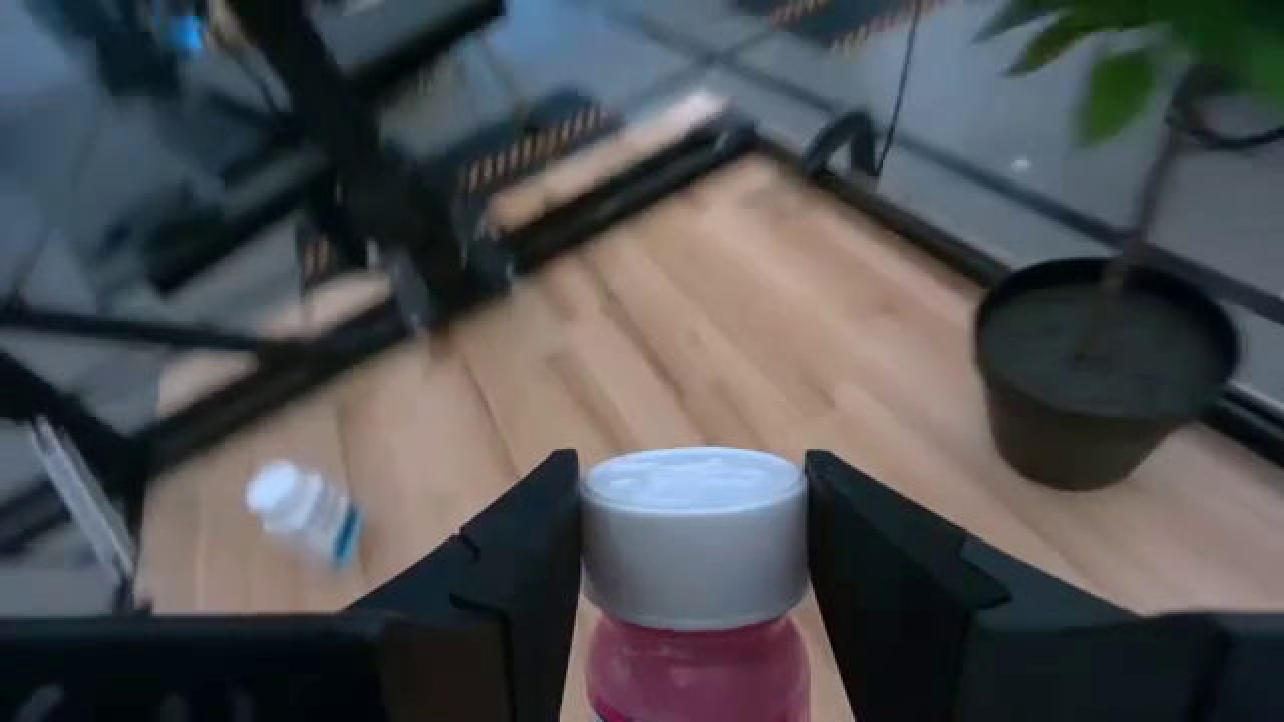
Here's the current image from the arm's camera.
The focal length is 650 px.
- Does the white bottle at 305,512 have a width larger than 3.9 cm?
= yes
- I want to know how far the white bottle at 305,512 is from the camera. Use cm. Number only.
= 46.9
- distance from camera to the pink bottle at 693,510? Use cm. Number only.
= 9.1
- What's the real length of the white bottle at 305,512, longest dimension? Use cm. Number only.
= 8.9
